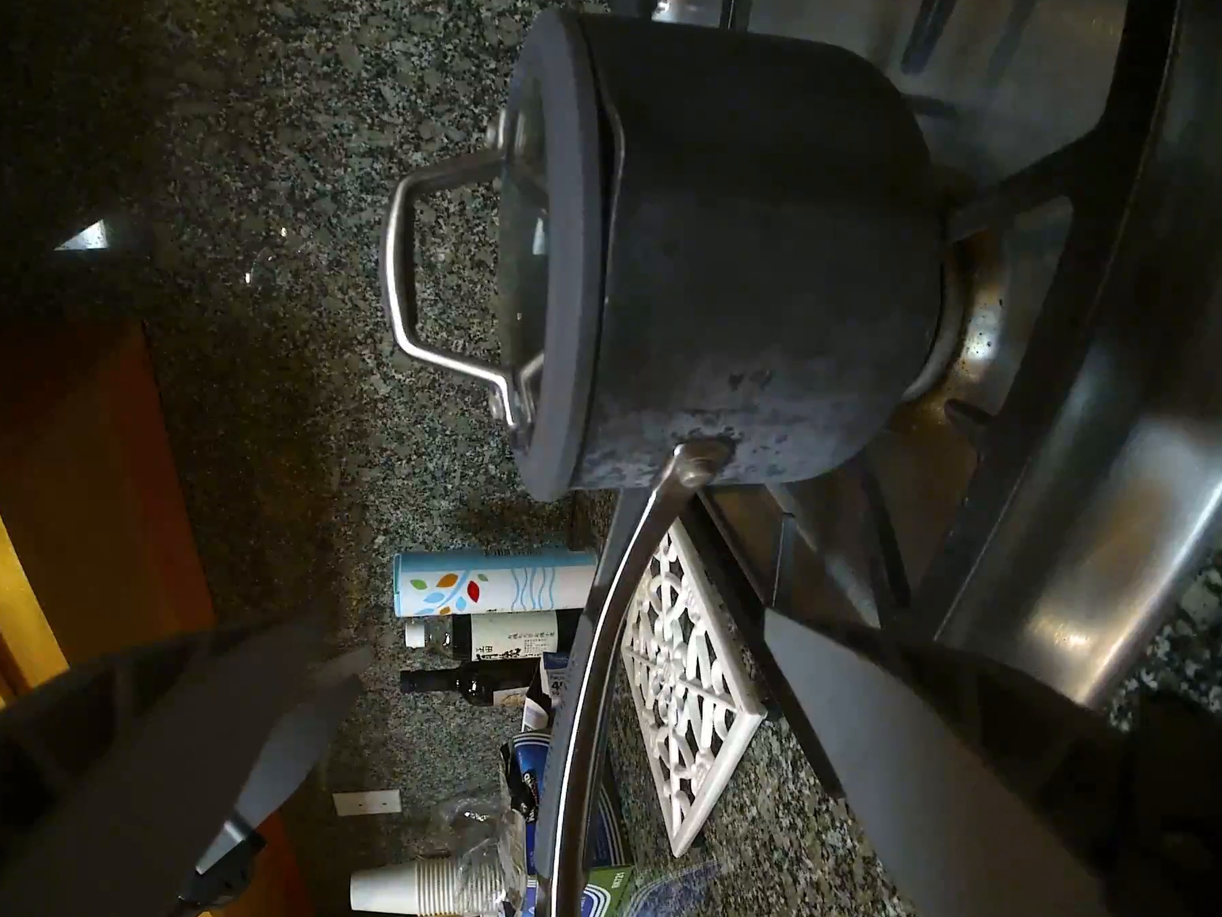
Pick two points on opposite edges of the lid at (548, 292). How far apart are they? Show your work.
Real size ≈ 12.8 cm
Endpoints: (540, 499), (560, 11)
Apparent size = √((560 − 540)² + (499 − 11)²) = 488 px
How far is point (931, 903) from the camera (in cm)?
6.3
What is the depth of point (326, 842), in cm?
112.0
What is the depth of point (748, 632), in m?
0.282
